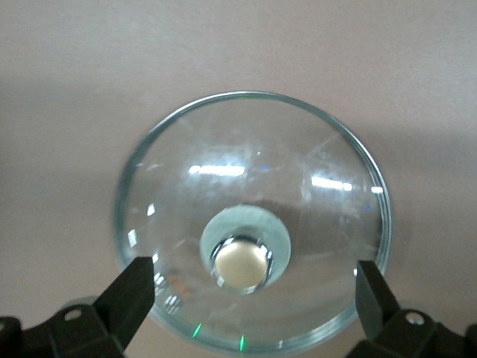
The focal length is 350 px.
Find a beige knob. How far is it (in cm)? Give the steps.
Position in the image: (242, 261)
Endpoints: (215, 255), (268, 274)
Size in the image = √((268 - 215)² + (274 - 255)²) = 56 px
True size ≈ 4.1 cm
Depth = focal length · true size / size in the image = 350 · 4.1 / 56 = 25.6 cm
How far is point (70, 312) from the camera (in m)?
0.104
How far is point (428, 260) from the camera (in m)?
0.306
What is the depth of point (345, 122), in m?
0.288
